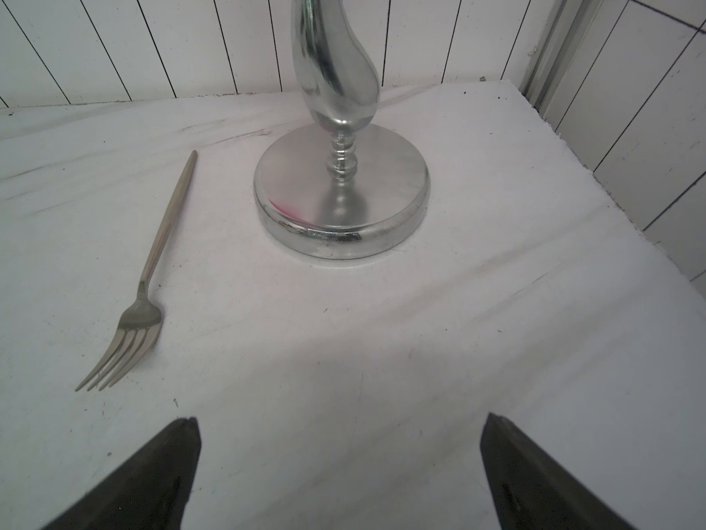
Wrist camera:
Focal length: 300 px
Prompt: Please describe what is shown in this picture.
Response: A metal fork and a shiny silver object with a round base rest on a white, marble-patterned surface, with white panelled walls behind and two dark gripper fingers at the bottom edge.

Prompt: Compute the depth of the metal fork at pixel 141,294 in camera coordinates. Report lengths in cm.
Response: 20

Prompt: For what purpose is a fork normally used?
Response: Eating food.

